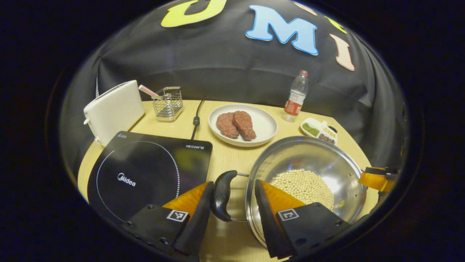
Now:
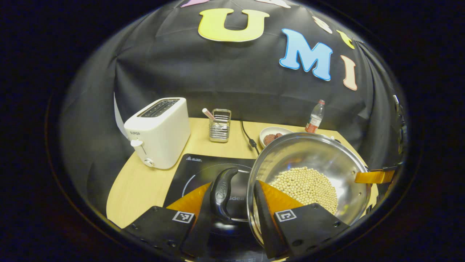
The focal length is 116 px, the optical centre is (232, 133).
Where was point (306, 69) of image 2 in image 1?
[283, 40]
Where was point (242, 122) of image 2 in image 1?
[203, 101]
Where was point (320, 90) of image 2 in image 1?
[305, 65]
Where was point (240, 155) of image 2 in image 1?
[179, 137]
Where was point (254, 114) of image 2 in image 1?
[220, 92]
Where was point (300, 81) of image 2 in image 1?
[276, 53]
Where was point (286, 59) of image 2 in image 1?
[254, 30]
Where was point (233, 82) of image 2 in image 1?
[191, 59]
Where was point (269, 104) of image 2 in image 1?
[235, 80]
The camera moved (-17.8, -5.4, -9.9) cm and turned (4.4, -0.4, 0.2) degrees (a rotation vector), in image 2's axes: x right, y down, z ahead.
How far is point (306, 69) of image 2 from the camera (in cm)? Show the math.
In image 1: (283, 40)
Lens distortion: too large to triangulate
Depth ≈ 44.8 cm
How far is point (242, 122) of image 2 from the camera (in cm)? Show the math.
In image 1: (203, 101)
Lens distortion: too large to triangulate
Depth ≈ 58.7 cm
